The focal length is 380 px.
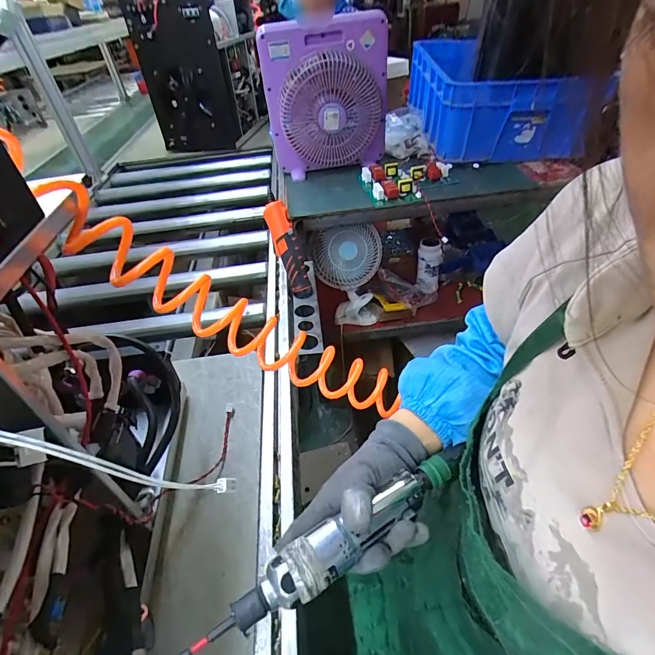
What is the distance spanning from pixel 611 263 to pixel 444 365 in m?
0.224

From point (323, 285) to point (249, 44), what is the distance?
1047mm

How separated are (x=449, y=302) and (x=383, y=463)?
100.1 centimetres

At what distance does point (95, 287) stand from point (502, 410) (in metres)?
0.827

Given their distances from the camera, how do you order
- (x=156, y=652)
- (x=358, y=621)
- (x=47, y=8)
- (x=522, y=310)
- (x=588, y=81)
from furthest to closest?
(x=47, y=8)
(x=588, y=81)
(x=358, y=621)
(x=156, y=652)
(x=522, y=310)

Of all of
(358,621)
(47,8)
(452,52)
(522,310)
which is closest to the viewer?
(522,310)

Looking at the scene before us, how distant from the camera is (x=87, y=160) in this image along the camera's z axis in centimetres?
120.5

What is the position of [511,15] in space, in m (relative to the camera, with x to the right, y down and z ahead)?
(0.408, -0.692, 0.851)

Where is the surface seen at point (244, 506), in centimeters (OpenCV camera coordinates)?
(-9.9, 21.3, 45.7)

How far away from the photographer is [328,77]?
92.3 cm

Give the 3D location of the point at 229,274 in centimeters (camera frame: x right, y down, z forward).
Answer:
(-21.8, -11.7, 85.0)

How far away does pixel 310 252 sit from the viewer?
1.073 meters

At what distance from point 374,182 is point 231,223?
0.404 metres

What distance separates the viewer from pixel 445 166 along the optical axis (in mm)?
1000

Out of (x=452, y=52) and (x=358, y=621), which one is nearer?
(x=358, y=621)

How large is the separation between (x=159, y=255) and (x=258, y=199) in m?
0.859

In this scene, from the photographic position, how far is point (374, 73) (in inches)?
38.05

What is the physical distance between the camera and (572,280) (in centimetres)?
23.8

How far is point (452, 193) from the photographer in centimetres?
96.5

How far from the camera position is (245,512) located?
451 millimetres

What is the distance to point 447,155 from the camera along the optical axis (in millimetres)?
1023

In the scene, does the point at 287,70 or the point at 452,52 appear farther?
the point at 452,52

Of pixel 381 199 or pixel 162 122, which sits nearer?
pixel 381 199
